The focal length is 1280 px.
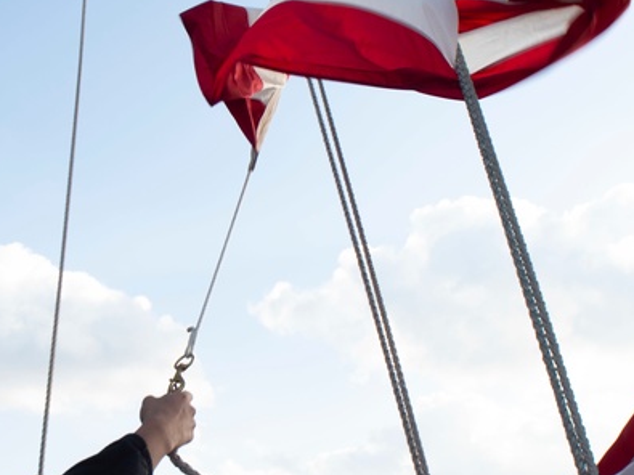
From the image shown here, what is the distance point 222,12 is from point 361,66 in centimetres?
60

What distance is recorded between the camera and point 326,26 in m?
3.19

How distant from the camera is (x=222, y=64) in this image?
11.0 ft

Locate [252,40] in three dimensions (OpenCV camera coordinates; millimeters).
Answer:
(-163, -490, 3226)

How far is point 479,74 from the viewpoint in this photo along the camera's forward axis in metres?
3.91

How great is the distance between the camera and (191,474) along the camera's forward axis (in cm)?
217

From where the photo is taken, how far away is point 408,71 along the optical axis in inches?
128

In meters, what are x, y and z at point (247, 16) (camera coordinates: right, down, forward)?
(-0.20, -0.62, 3.66)

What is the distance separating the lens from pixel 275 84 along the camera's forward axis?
3.87 m

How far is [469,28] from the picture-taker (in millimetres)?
3907

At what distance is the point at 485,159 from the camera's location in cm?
249

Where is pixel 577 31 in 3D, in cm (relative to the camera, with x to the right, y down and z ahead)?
(73, -59, 382)

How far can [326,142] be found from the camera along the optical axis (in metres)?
3.60
